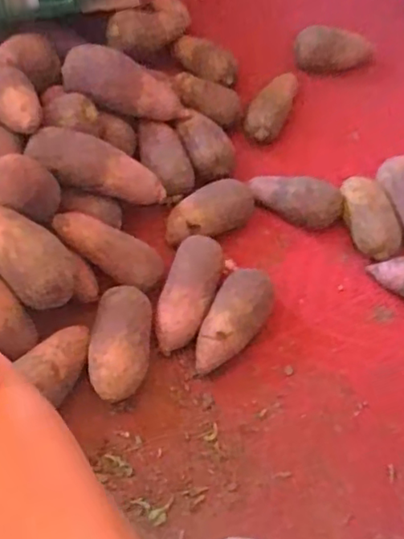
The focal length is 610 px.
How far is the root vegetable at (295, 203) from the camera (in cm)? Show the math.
Endpoints: (254, 199), (343, 200)
Actual span ≈ 13.6 cm
Span in the image = √((343 - 254)² + (200 - 199)²) = 89 px
Distance = focal length · actual span / span in the image = 610 · 13.6 / 89 = 93.2 cm
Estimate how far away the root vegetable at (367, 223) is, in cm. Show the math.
Endpoints: (354, 176), (386, 259)
Actual span ≈ 13.3 cm
Span in the image = √((386 - 354)² + (259 - 176)²) = 89 px
Distance = focal length · actual span / span in the image = 610 · 13.3 / 89 = 91.2 cm
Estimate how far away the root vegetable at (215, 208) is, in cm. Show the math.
Endpoints: (165, 230), (252, 195)
Actual span ≈ 14.0 cm
Span in the image = √((252 - 165)² + (230 - 195)²) = 94 px
Distance = focal length · actual span / span in the image = 610 · 14.0 / 94 = 90.9 cm
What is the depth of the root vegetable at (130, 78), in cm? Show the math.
Endpoints: (65, 57), (184, 115)
Actual span ≈ 20.4 cm
Span in the image = √((184 - 65)² + (115 - 57)²) = 132 px
Distance = focal length · actual span / span in the image = 610 · 20.4 / 132 = 94.3 cm
